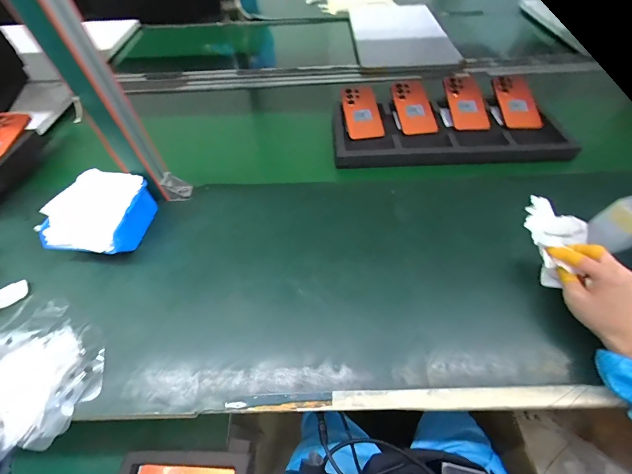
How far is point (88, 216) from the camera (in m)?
0.447
